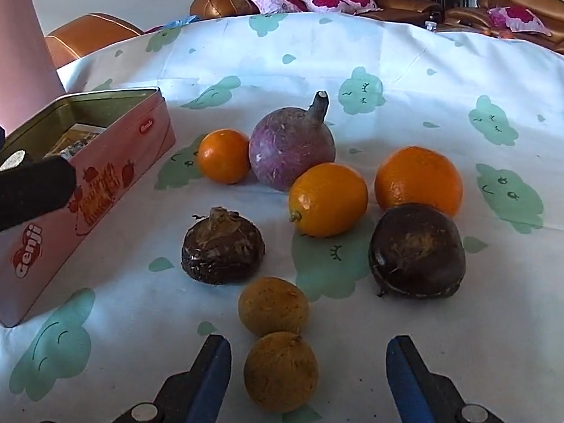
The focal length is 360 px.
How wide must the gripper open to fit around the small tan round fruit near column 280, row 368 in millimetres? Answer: I'd say 26 millimetres.
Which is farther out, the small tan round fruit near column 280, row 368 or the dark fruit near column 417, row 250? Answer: The dark fruit is further away.
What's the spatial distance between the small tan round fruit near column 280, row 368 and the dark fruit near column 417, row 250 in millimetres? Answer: That's roughly 72 millimetres.
